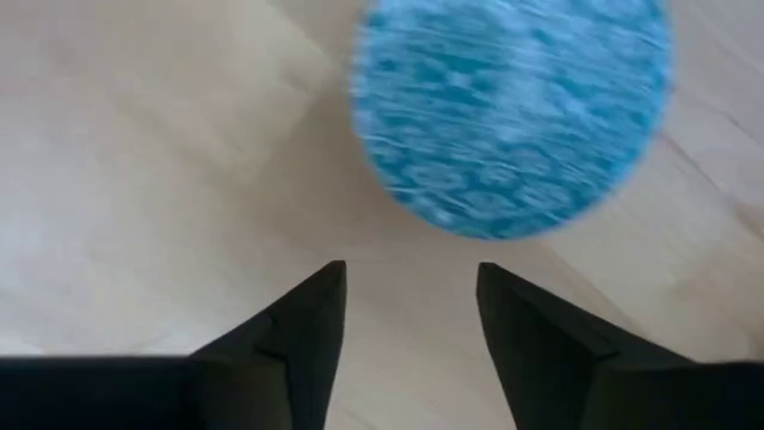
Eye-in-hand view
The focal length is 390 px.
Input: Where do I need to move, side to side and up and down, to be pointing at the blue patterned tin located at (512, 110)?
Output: 1.6 cm right, 4.8 cm up
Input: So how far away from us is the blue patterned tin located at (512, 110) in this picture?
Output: 7.6 cm
